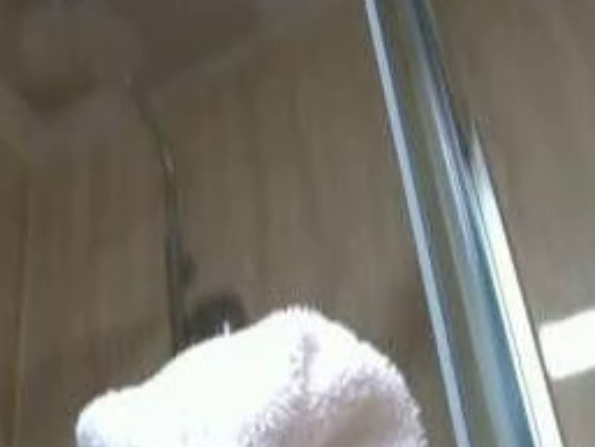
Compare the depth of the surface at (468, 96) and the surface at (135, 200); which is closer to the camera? surface at (468, 96)
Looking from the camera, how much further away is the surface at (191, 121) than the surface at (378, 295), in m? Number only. 0.28
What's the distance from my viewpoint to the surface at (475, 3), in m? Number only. 1.21
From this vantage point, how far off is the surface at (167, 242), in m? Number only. 1.32
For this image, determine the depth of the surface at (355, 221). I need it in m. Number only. 1.22
